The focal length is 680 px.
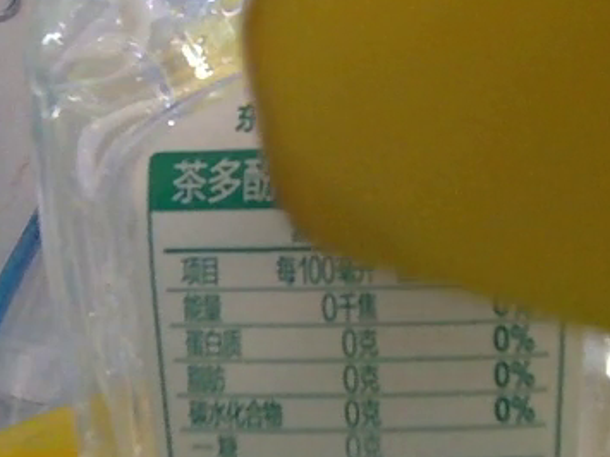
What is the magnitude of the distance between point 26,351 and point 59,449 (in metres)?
0.186

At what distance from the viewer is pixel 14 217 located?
1.048 feet

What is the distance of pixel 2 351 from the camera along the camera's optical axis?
24.7 centimetres

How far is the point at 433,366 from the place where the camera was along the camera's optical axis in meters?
0.052

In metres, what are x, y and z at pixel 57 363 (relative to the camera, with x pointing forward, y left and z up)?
(0.250, 0.085, -0.046)

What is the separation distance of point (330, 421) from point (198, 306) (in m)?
0.014

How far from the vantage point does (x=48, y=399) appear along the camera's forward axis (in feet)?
0.822

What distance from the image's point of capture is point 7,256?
1.011 feet

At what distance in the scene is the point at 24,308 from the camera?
0.842 feet

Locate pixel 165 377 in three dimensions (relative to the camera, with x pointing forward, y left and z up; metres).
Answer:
(0.056, 0.011, -0.012)

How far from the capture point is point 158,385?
0.056 meters

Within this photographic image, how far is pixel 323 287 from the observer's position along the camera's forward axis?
0.053 metres

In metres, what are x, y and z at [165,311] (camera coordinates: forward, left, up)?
(0.055, 0.011, -0.006)

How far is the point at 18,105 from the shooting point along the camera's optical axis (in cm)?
35.1
